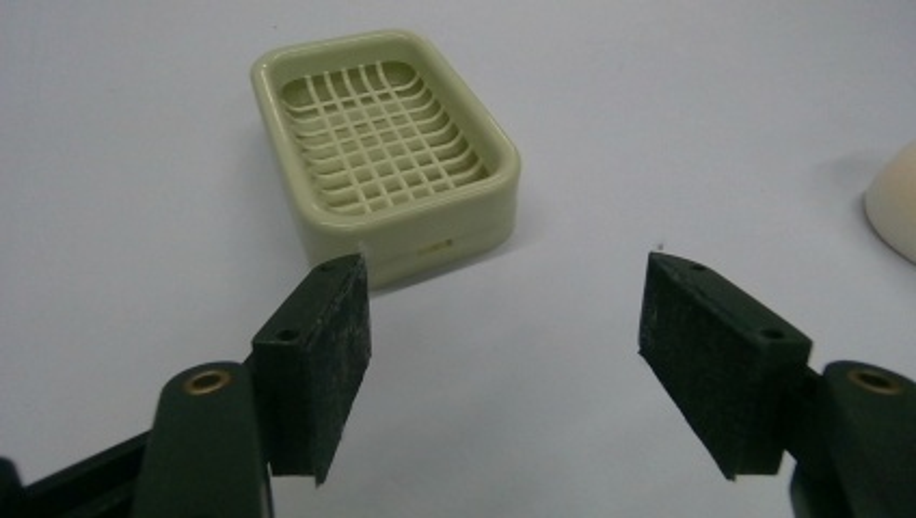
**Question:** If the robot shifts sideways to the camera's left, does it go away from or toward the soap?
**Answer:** away from

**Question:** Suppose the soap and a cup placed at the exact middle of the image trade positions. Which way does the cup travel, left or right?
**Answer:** right

